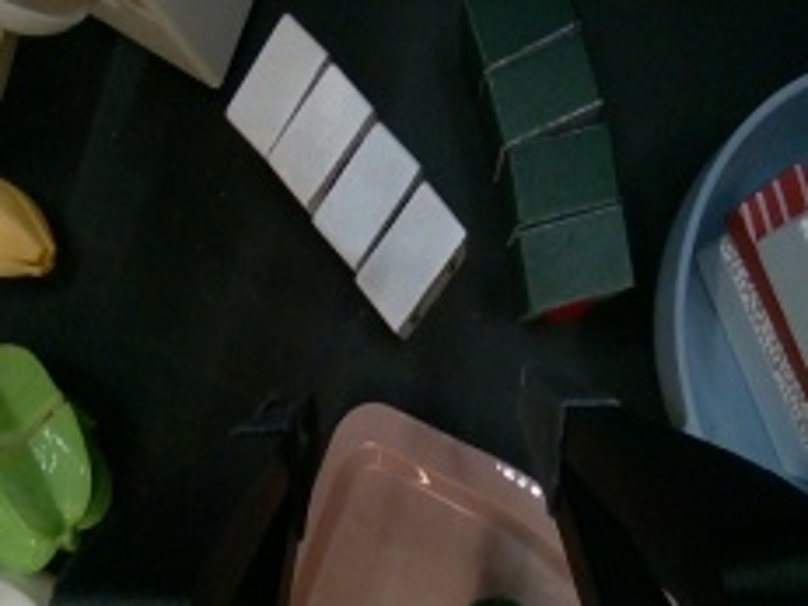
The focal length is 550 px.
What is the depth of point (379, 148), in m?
0.192
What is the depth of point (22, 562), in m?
0.203
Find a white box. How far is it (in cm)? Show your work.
Pixel: (379, 176)
Endpoints: (341, 177), (392, 214)
Apparent size = √((392 − 341)² + (214 − 177)²) = 63 px
True size ≈ 2.1 cm
Distance = focal length × true size / apparent size = 550 × 2.1 / 63 = 18.3 cm
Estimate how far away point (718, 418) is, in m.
0.204
